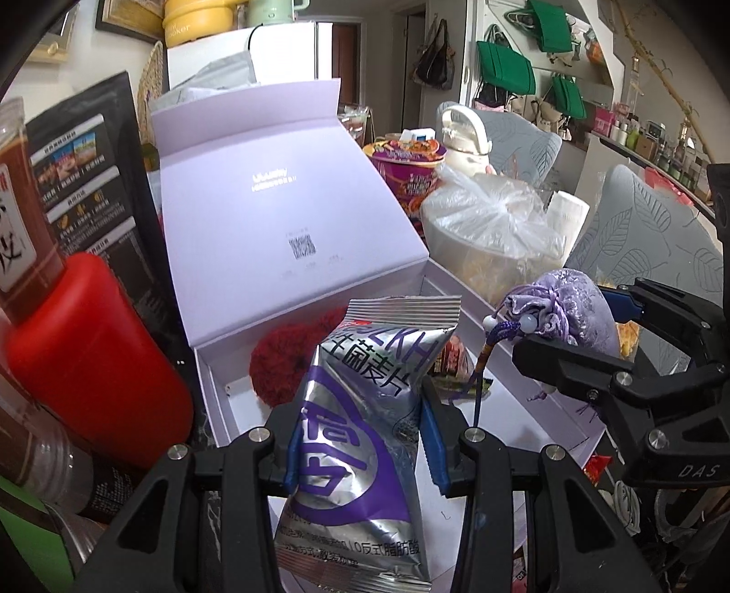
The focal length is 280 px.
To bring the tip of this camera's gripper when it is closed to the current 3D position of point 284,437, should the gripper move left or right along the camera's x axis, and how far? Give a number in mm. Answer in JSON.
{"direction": "left", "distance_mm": 24}

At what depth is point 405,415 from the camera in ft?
0.317

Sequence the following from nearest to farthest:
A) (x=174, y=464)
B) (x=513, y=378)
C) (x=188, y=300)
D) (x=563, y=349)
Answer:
(x=174, y=464) < (x=563, y=349) < (x=188, y=300) < (x=513, y=378)

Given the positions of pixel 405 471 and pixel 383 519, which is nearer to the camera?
pixel 383 519

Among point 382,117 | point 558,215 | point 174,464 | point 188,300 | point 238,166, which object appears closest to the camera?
point 174,464

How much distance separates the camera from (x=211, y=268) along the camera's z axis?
0.197 m

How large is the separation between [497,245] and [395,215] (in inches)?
4.02

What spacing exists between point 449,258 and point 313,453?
23.0 cm

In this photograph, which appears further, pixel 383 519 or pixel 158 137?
pixel 158 137

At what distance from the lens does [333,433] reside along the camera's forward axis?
84 millimetres

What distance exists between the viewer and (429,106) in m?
1.790

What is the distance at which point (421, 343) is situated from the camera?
0.095 meters

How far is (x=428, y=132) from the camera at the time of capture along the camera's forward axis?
53.3 cm

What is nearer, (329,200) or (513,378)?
(513,378)

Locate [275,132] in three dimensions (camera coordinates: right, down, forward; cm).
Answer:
(-10.0, -20.1, 26.2)

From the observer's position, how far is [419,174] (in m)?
0.372

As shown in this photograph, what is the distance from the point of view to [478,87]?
128.7cm

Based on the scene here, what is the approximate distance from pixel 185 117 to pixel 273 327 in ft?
0.807

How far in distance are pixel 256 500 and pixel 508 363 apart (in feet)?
0.714

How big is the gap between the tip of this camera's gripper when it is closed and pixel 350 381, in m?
0.035

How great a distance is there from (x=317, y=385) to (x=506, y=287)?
231mm

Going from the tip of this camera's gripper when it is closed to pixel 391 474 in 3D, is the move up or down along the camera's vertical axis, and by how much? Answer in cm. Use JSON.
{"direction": "down", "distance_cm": 1.9}

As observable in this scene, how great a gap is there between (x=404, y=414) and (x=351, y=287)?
14.3 centimetres

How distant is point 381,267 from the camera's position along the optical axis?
0.239 metres

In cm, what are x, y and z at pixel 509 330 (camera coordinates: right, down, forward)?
(5.9, 0.9, 10.2)

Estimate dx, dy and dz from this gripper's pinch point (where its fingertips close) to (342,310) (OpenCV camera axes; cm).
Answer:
(-1.6, -3.4, 7.9)

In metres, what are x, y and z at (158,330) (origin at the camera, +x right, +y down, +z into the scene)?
(-0.202, 0.021, 0.222)
